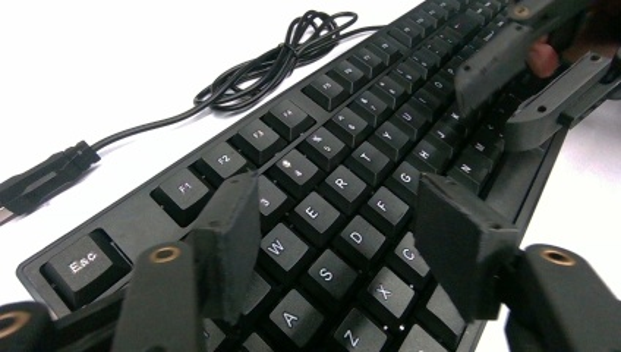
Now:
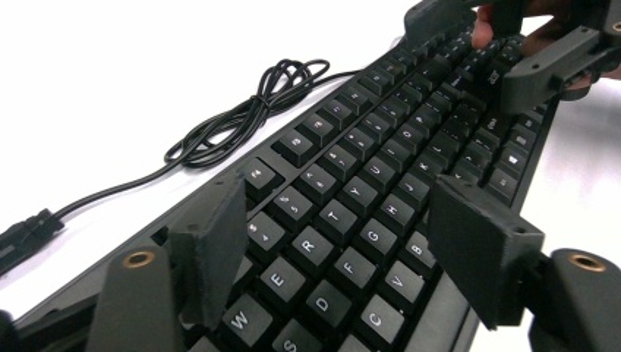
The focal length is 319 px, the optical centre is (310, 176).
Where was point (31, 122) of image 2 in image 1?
[63, 63]
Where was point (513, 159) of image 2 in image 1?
hidden
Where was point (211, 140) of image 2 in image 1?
[239, 85]
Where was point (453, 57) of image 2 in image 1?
[486, 13]
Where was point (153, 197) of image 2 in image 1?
[183, 137]
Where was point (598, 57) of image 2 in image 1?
moved
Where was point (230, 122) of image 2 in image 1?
[258, 69]
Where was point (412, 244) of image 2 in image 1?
hidden
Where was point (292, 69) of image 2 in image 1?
[318, 21]
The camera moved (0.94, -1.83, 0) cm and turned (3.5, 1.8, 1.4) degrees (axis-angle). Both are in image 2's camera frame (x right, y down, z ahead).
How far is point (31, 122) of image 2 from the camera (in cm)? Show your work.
Match in image 1: (63, 63)
Lens distortion: small
Corrected for the turn = (63, 63) rotated by (-3.5, -1.8, -1.4) degrees = (49, 88)
Parallax in y = 88 - 122 = -34 px
Pixels from centre = 88 - 176 = -88 px
Depth = (focal length × move down - pixels from centre × move ahead) / parallax = (319 × (-1.83) - (-88) × 0) / (-34) = (-583.77 - 0) / (-34) = -583.77 / (-34) = 17.2 cm
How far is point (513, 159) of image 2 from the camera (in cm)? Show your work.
Match in image 1: hidden, so can't triangulate
Depth ≈ 19.5 cm
